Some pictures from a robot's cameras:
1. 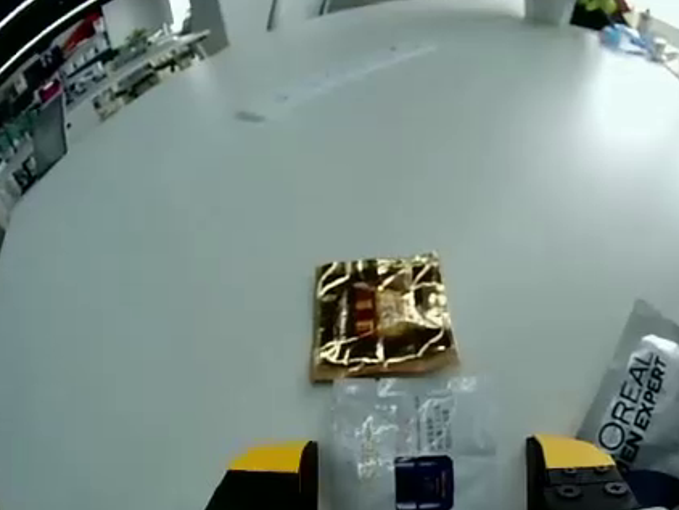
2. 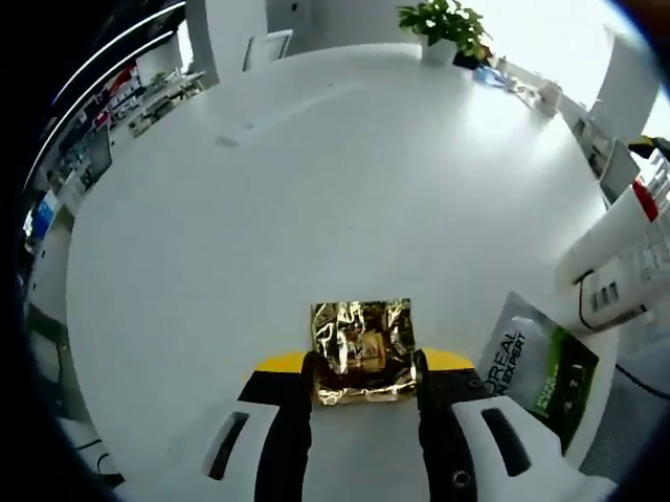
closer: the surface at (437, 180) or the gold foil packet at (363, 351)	gold foil packet at (363, 351)
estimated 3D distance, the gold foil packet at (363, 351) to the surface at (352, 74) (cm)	55
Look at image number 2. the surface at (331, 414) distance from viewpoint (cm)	11
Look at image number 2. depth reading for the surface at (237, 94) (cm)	36
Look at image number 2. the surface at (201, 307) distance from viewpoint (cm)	13
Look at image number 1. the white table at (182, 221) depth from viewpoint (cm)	23
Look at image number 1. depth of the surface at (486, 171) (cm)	21
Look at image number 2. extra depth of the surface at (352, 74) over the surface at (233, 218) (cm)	21
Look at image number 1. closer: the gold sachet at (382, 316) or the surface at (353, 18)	gold sachet at (382, 316)
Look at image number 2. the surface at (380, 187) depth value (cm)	19
